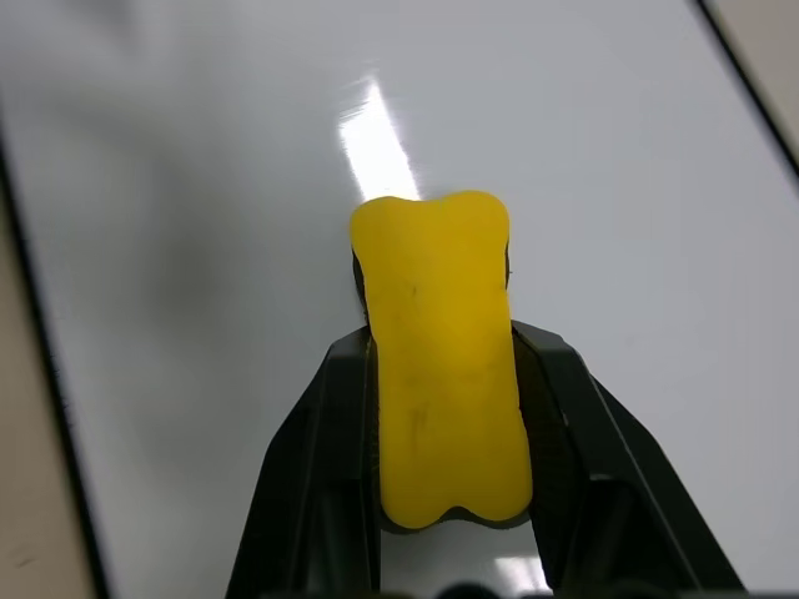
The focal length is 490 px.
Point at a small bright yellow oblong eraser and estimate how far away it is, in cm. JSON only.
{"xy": [431, 256], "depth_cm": 9.5}
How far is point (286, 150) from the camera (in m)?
0.130
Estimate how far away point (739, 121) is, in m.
0.139
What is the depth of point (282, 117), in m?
0.132
